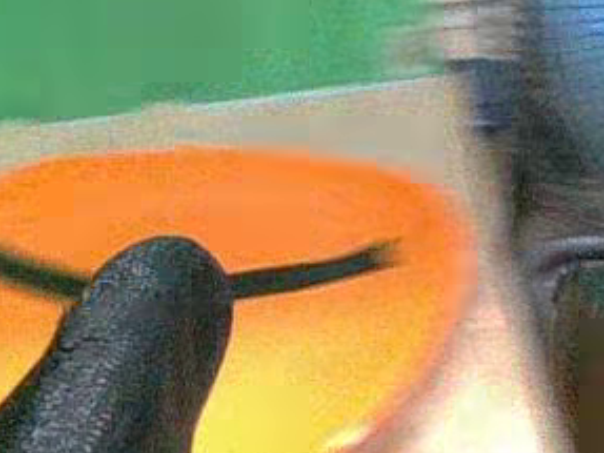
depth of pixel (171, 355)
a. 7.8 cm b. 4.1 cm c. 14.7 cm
a.
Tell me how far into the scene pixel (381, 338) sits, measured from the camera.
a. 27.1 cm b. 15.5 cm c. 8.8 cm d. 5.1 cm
a.
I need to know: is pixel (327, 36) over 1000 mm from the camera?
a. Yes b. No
b.
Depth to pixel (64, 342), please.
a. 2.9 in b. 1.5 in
a.
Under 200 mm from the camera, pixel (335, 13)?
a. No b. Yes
a.
